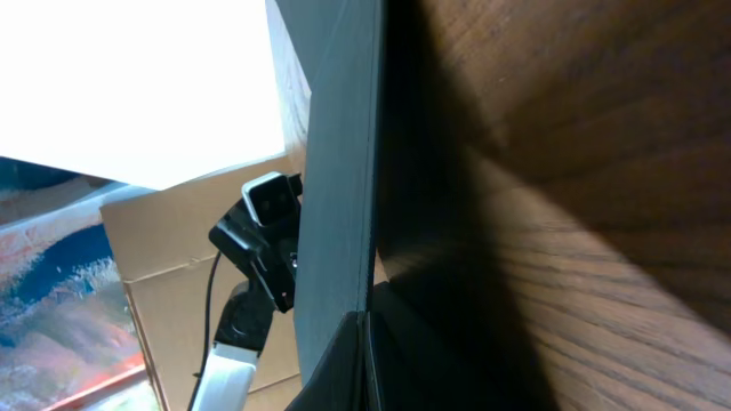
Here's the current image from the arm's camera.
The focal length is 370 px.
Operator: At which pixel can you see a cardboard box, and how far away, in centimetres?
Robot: 173,274, 99 centimetres
